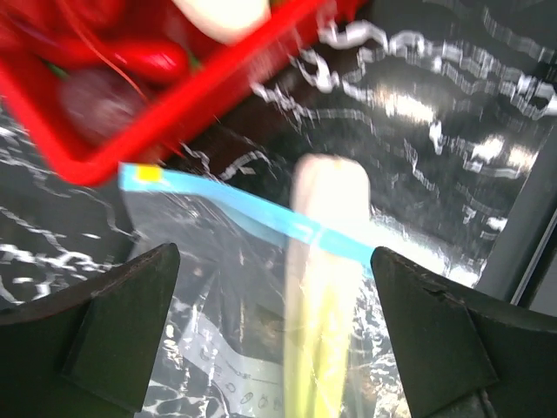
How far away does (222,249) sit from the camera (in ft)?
0.90

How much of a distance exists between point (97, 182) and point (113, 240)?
0.09 metres

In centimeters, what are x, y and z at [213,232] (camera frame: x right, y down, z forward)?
(-5.3, 1.6, 27.4)

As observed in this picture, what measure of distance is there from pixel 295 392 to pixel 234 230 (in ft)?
0.42

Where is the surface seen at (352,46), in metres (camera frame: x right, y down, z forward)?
(0.060, -0.138, 0.280)

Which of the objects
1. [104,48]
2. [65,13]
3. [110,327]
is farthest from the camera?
[104,48]

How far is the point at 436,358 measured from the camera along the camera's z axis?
3.52 inches

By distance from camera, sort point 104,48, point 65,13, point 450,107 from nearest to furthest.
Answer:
point 65,13
point 104,48
point 450,107

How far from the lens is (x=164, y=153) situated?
269mm

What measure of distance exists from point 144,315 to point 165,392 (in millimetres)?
194

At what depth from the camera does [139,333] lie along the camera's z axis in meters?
0.11

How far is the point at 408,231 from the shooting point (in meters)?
0.27

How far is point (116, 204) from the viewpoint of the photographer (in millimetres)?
281

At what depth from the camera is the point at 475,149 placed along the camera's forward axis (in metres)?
0.27

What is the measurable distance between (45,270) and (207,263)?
0.14 m

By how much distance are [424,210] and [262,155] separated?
13.6cm

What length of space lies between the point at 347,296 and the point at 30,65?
27.7 cm

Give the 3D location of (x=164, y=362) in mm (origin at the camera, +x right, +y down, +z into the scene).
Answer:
(-91, 119, 268)

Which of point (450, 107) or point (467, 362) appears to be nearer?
point (467, 362)

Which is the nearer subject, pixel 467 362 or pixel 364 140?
pixel 467 362

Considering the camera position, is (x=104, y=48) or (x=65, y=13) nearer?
(x=65, y=13)

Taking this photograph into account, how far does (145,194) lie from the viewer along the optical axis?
281 millimetres

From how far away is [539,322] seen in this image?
0.206ft
